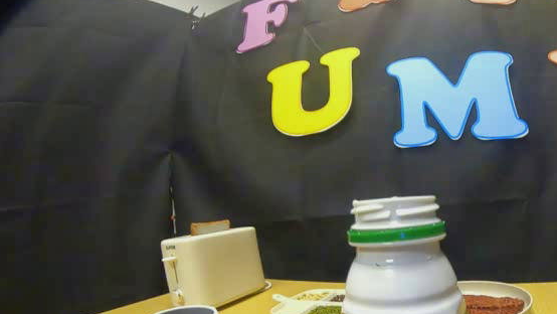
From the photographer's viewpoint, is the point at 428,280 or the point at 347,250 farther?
the point at 347,250

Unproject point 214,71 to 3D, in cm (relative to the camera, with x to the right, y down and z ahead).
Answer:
(-31.1, -44.0, 142.2)

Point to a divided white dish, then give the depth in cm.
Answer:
[305, 306], 52.2 cm

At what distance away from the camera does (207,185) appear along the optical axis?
51.33 inches

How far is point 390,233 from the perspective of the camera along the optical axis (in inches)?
4.02

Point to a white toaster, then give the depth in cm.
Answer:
(213, 265), 69.2 cm

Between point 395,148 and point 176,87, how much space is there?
46.00 inches

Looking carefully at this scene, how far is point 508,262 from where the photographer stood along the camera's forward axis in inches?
24.71

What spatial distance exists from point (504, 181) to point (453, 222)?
182mm

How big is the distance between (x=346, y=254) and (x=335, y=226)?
9.8 cm

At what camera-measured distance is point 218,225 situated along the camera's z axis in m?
0.839

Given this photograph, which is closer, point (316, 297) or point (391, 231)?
point (391, 231)

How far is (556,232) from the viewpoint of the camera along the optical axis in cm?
56.9

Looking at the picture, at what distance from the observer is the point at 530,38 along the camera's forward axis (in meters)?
0.693

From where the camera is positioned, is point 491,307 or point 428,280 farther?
point 491,307

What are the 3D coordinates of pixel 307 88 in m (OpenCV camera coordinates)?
(0.078, -0.264, 1.094)

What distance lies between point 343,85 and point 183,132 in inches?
30.13

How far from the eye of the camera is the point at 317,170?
3.306 feet

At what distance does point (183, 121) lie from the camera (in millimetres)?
1468
